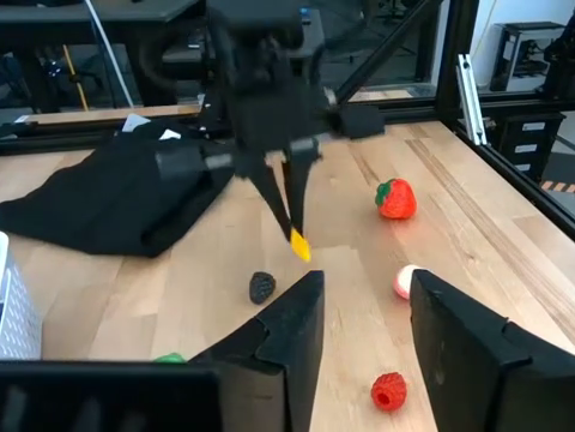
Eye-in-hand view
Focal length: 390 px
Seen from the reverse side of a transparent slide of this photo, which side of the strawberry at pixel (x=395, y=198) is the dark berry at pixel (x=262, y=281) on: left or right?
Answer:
right
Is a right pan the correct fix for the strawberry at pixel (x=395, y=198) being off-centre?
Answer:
yes
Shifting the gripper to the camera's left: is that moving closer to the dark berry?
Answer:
yes
